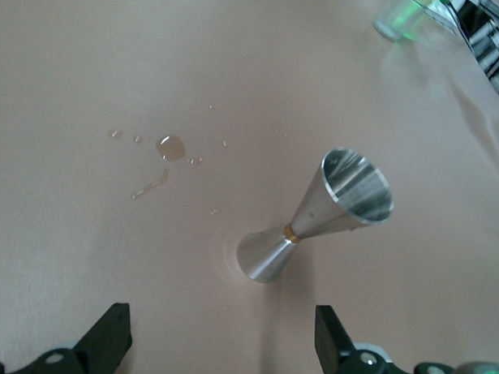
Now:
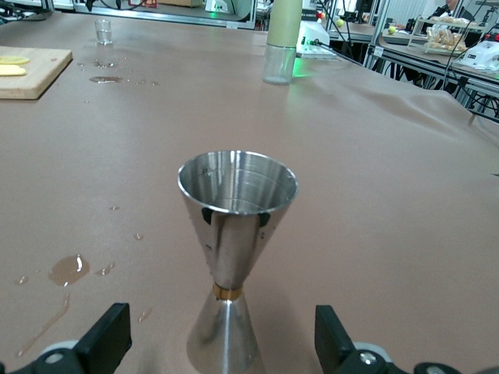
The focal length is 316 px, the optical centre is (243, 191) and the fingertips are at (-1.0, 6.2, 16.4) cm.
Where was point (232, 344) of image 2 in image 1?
[271, 264]
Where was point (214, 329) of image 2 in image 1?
[267, 250]
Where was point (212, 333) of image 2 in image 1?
[262, 250]
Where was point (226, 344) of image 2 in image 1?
[268, 262]
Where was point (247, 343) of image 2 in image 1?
[279, 268]
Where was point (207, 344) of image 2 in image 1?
[253, 254]
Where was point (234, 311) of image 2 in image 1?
[288, 249]
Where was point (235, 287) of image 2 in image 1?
[300, 237]
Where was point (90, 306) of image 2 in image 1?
[181, 186]
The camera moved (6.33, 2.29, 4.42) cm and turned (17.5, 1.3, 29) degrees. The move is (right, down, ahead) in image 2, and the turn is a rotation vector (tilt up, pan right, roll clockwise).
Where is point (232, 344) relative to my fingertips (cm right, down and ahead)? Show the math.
Same point in image 1: (271, 264)
Lens distortion: small
Without the rotation = (271, 264) rotated by (-17.5, -1.3, -29) degrees = (328, 347)
Parallax in x = 328 - 232 = 96 px
Pixels from centre = 328 - 243 = 85 px
Depth = (focal length * move right - pixels from centre * move ahead) / parallax = (316 * 6.33 - 85 * 4.42) / 96 = (2000.28 - 375.7) / 96 = 1624.58 / 96 = 16.9 cm
Right of the camera = (x - centre x) * depth / focal length = (232 - 243) * 16.9 / 316 = -0.6 cm
Down from the camera = (y - centre y) * depth / focal length = (344 - 191) * 16.9 / 316 = 8.2 cm
From the fingertips = (right, down, depth) - fingertips = (-0.6, 8.2, 16.9) - (-1.0, 6.2, 16.4) = (0.4, 2.0, 0.5) cm
Between the fingers? no
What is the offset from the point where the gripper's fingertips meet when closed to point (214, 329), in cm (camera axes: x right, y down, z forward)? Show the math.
Same point in image 1: (267, 250)
Lens distortion: small
Without the rotation = (267, 250) rotated by (-17.5, -1.3, -29) degrees = (316, 334)
Parallax in x = 316 - 214 = 102 px
Pixels from centre = 316 - 243 = 73 px
Depth = (focal length * move right - pixels from centre * move ahead) / parallax = (316 * 6.33 - 73 * 4.42) / 102 = (2000.28 - 322.66) / 102 = 1677.62 / 102 = 16.4 cm
Right of the camera = (x - centre x) * depth / focal length = (214 - 243) * 16.4 / 316 = -1.5 cm
Down from the camera = (y - centre y) * depth / focal length = (329 - 191) * 16.4 / 316 = 7.2 cm
From the fingertips = (right, down, depth) - fingertips = (-1.5, 7.2, 16.4) - (-1.0, 6.2, 16.4) = (-0.5, 1.0, 0.0) cm
Between the fingers? maybe
